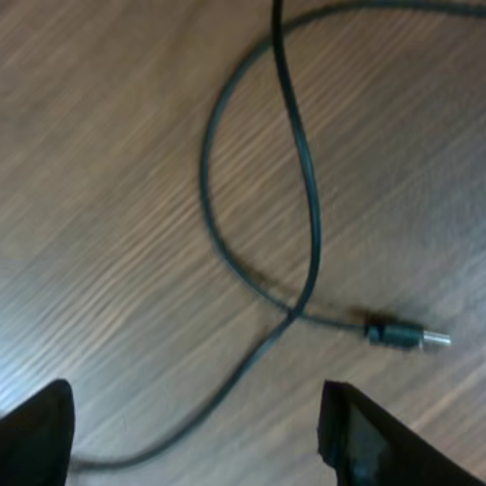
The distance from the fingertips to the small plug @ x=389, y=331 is 0.120 m.
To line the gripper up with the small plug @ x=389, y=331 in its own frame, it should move 0.078 m to the right and 0.040 m down.
